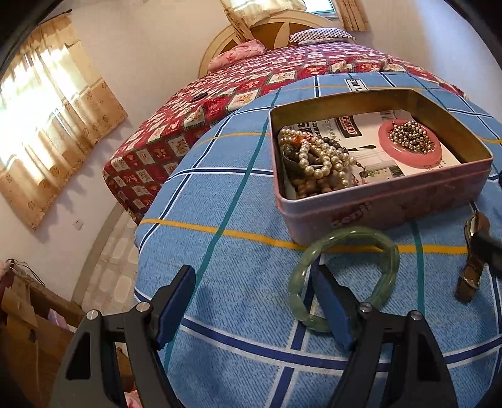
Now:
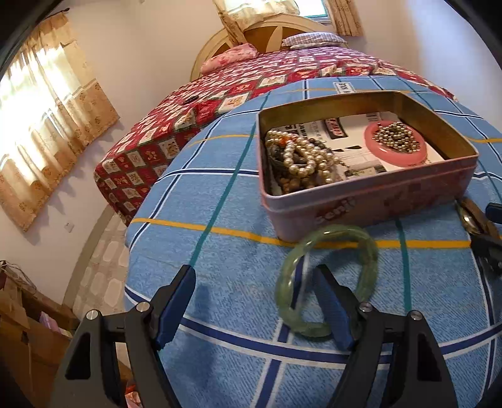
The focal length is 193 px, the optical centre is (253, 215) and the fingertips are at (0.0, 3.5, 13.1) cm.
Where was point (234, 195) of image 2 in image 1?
[246, 195]
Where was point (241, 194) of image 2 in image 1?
[253, 194]
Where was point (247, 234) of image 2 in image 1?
[260, 237]
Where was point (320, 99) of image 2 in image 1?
[333, 97]
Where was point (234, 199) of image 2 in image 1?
[247, 200]
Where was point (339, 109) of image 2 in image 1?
[352, 106]
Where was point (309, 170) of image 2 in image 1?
[325, 171]
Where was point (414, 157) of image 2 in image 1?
[429, 158]
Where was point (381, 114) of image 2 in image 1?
[394, 112]
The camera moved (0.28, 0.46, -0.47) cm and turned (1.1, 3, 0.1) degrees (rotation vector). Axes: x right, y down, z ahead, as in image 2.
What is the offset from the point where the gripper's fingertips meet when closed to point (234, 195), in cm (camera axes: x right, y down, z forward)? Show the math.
Same point in image 1: (246, 195)
Lens distortion: small
Corrected for the turn = (246, 195) rotated by (-1.1, -3, -0.1) degrees = (236, 199)
Parallax in y = 199 − 195 = 4 px, too small to triangulate
Depth by eye ≈ 18.7 cm
Right of the camera = (x − centre x) × depth ÷ focal length = (234 − 253) × 18.7 ÷ 193 = -1.8 cm
Down from the camera = (y − centre y) × depth ÷ focal length = (195 − 215) × 18.7 ÷ 193 = -1.9 cm
From the fingertips = (right, down, depth) − fingertips = (-1.8, -1.9, 18.7) − (0.0, 3.5, 13.1) = (-1.8, -5.4, 5.6) cm
If I closed now, would that point be between the fingertips? no
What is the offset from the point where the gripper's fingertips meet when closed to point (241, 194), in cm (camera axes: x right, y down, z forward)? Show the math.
Same point in image 1: (253, 194)
Lens distortion: small
Corrected for the turn = (253, 194) rotated by (-1.1, -3, -0.1) degrees = (243, 198)
Parallax in y = 198 − 194 = 4 px, too small to triangulate
Depth by eye ≈ 18.6 cm
Right of the camera = (x − centre x) × depth ÷ focal length = (241 − 253) × 18.6 ÷ 193 = -1.2 cm
Down from the camera = (y − centre y) × depth ÷ focal length = (194 − 215) × 18.6 ÷ 193 = -2.0 cm
From the fingertips = (right, down, depth) − fingertips = (-1.2, -2.0, 18.6) − (0.0, 3.5, 13.1) = (-1.2, -5.5, 5.5) cm
If I closed now, would that point be between the fingertips? no
